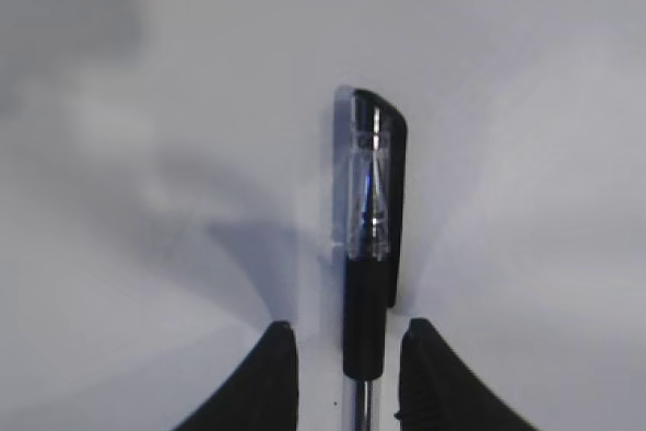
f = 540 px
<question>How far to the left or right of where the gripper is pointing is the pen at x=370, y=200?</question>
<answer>0.6 cm to the right.</answer>
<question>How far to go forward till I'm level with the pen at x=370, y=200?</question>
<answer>1.2 cm.</answer>
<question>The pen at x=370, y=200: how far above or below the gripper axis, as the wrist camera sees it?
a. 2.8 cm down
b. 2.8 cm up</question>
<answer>b</answer>
